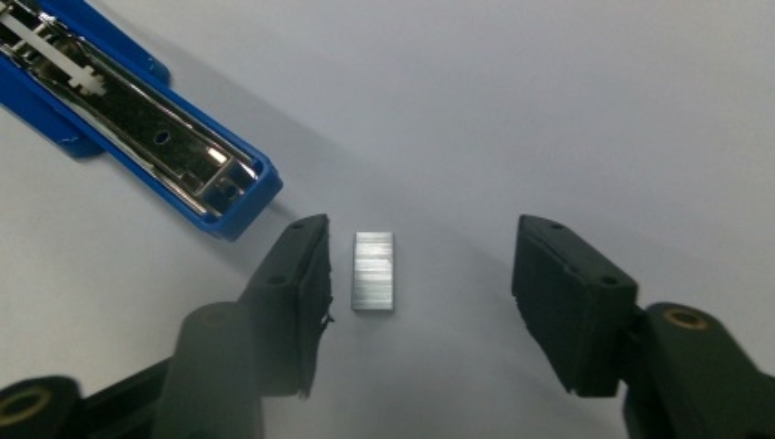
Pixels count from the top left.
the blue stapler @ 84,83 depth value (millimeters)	122
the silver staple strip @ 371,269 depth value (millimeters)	123
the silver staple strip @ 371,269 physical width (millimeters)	12
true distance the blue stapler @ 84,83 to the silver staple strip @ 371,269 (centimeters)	11
